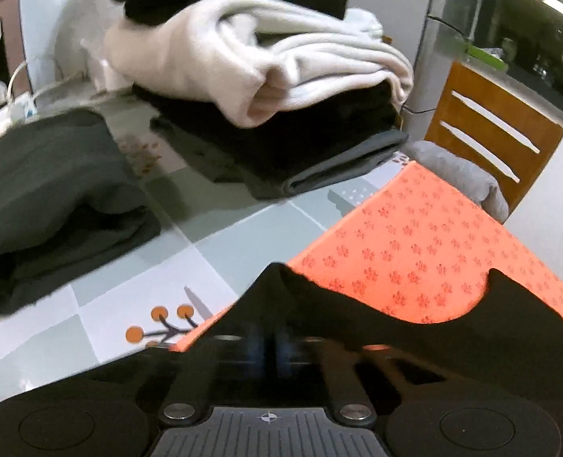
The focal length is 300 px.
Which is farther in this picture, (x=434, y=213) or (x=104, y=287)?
(x=434, y=213)

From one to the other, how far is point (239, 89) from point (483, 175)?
26.39 inches

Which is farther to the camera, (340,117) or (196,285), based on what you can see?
(340,117)

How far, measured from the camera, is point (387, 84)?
0.308m

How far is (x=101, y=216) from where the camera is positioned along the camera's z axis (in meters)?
0.182

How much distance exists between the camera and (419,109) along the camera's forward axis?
98.5 centimetres

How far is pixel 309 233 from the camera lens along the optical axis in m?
0.247

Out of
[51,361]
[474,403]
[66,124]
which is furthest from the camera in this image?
[66,124]

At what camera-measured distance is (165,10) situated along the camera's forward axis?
0.618ft

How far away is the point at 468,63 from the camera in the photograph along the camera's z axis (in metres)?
1.139

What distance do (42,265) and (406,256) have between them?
28.2cm

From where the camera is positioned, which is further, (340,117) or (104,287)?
(340,117)

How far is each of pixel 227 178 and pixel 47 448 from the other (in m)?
0.261

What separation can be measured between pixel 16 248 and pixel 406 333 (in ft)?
0.829

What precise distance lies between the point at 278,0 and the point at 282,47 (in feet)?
0.208

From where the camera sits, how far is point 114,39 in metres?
0.242

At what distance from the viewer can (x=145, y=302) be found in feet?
0.596

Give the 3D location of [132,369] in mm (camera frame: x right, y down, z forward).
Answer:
(-43, 40, 72)

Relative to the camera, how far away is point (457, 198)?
324 mm

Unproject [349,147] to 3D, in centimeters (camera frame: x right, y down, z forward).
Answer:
(7.0, -8.4, 29.6)

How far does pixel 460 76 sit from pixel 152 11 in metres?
0.916

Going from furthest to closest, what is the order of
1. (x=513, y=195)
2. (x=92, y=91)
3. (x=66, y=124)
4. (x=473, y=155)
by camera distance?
(x=473, y=155) > (x=513, y=195) > (x=92, y=91) > (x=66, y=124)

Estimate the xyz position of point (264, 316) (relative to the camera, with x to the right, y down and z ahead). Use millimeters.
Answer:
(-9, 46, 154)
